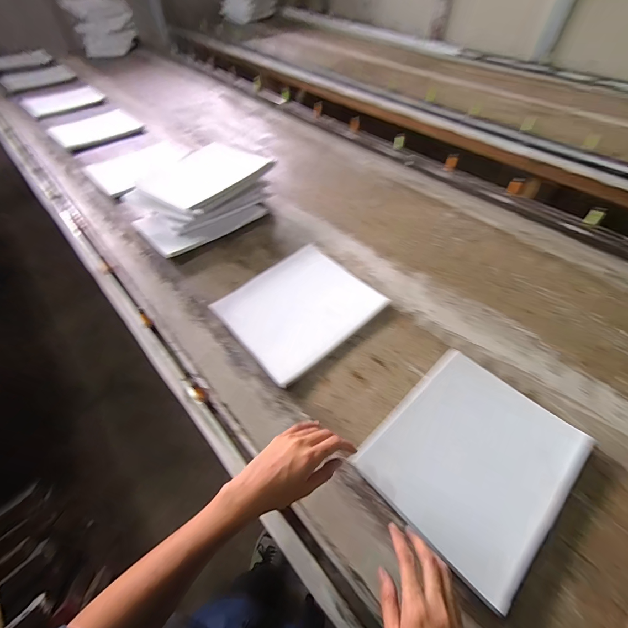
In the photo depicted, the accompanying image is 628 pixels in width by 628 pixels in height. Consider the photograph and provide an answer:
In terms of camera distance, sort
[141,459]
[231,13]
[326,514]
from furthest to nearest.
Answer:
[231,13], [141,459], [326,514]

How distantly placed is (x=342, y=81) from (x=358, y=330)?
136.3 centimetres

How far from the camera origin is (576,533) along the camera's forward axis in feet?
1.314

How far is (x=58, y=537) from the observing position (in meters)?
0.896

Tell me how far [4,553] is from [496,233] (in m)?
1.485

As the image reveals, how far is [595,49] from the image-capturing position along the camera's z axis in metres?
1.604

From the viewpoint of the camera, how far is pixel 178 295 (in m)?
0.662

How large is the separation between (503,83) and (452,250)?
122.5cm

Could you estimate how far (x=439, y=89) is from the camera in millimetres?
1372

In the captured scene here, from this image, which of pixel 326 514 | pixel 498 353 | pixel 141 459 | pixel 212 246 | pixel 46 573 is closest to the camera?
pixel 326 514

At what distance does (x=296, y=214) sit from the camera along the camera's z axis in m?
0.838

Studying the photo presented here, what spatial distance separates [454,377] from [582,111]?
1.435 metres

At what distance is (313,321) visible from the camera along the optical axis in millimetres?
602

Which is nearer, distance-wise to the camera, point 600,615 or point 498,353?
point 600,615

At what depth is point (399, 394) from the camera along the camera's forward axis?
523mm

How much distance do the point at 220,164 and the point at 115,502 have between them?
3.625 ft

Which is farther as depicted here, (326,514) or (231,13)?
(231,13)

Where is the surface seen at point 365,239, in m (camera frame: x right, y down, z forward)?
(0.129, -0.185, 0.792)

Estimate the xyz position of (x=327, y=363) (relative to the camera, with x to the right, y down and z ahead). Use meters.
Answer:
(0.023, 0.087, 0.553)

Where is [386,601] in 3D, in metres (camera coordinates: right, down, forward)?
(0.068, 0.269, 0.294)

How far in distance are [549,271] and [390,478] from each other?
1.926ft

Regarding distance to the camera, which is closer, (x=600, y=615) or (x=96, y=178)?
(x=600, y=615)

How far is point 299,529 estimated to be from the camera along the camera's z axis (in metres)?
0.387
